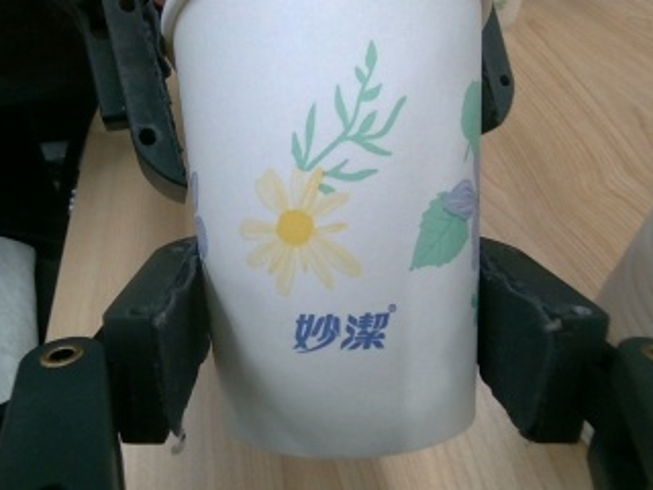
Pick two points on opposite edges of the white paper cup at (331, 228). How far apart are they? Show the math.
True size ≈ 4.8 cm
Opposite edges: (198, 228), (476, 228)
Size in the image = 476 - 198 = 278 px
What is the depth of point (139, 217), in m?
0.279
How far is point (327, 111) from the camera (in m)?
0.066
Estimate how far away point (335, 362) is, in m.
0.072
